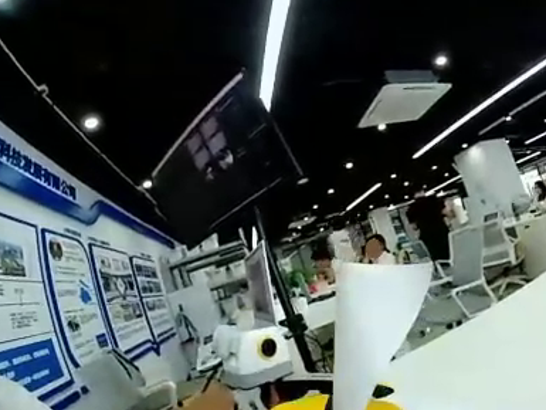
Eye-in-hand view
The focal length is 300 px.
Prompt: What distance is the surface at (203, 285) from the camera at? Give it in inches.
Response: Around 180.0 in

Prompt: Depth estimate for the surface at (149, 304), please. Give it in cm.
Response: Around 353.3 cm

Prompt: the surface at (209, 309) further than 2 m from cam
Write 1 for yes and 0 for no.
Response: 1

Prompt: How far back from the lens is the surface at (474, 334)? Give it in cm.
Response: Around 53.3 cm

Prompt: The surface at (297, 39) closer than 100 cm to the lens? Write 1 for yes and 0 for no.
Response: 0

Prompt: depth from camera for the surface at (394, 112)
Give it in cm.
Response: Around 331.8 cm

